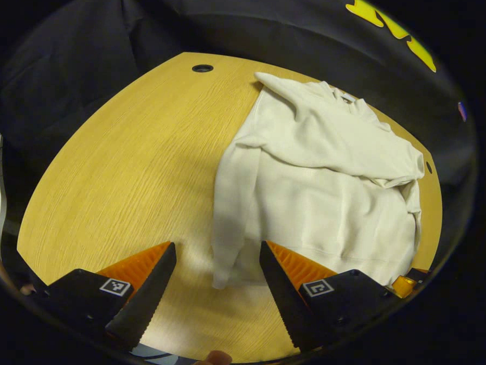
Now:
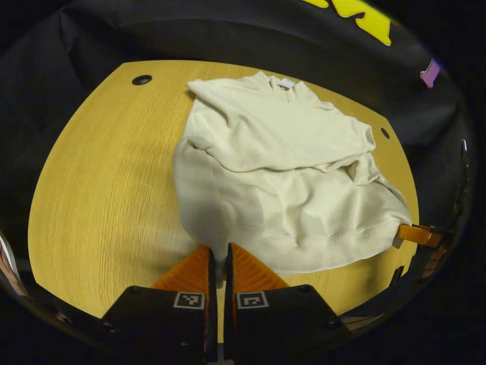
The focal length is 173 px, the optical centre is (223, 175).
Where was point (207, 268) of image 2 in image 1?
on the gripper
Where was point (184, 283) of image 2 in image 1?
on the gripper
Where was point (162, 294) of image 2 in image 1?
on the gripper
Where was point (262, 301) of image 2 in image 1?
on the gripper
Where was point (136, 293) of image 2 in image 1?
on the gripper
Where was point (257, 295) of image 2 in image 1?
on the gripper
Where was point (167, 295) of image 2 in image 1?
on the gripper
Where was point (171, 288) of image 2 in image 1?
on the gripper
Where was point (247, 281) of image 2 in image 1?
on the gripper
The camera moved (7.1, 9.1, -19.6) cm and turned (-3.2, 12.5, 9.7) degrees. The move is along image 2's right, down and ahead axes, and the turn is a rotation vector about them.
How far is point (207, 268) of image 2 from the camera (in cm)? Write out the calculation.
In image 1: it moves with the camera, so can't triangulate
Depth by eye ≈ 10.5 cm
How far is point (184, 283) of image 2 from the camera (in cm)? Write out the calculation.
In image 1: it moves with the camera, so can't triangulate
Depth by eye ≈ 8.4 cm
